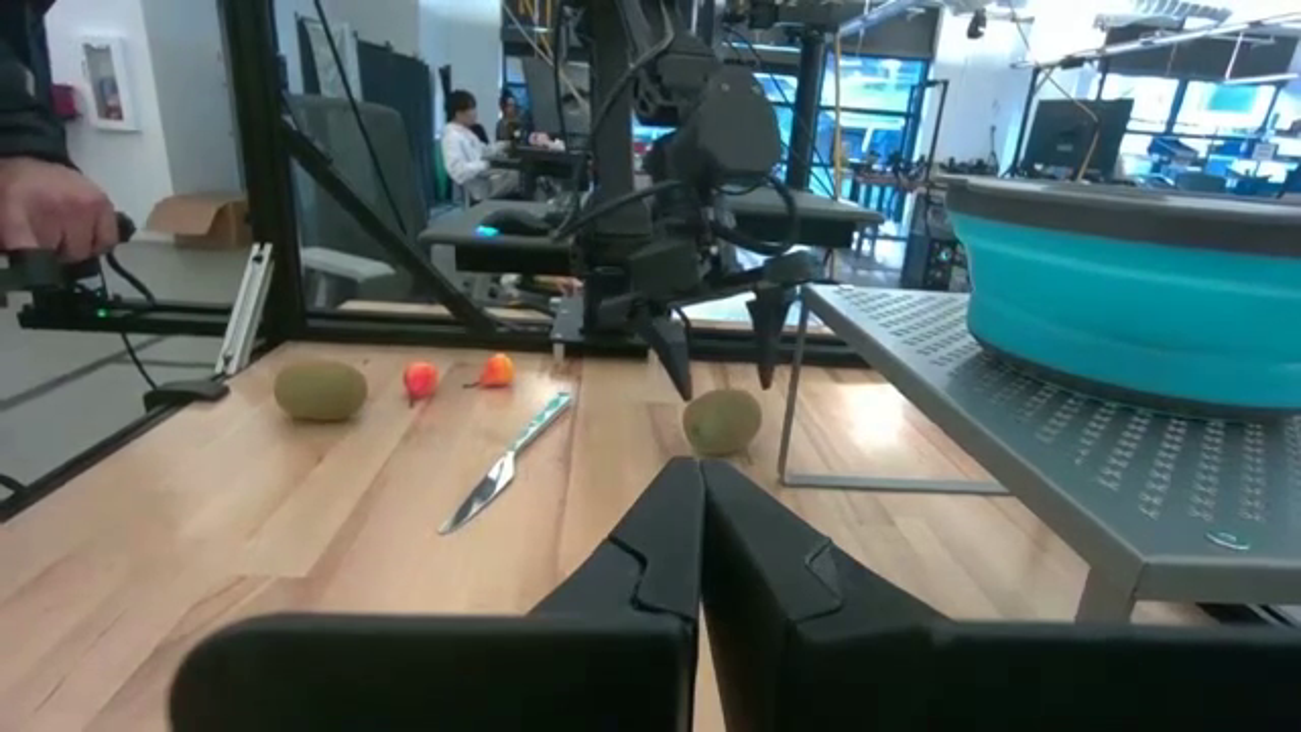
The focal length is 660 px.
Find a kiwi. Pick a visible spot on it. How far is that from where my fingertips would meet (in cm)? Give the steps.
Where the fingertips would meet: pixel (708, 482), depth ≈ 10.9 cm
Kiwi: pixel (724, 415), depth ≈ 53.1 cm
Ahead = object depth − fingertip depth = 53.1 − 10.9 = 42.2 cm
Right of the fingertips ≈ 5.4 cm
Down from the fingertips ≈ 1.8 cm
Distance = √(ahead² + right² + down²) = √(42.2² + 5.4² + 1.8²) = 42.6 cm
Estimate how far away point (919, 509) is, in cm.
48.6
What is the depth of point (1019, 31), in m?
4.533
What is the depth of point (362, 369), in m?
0.672
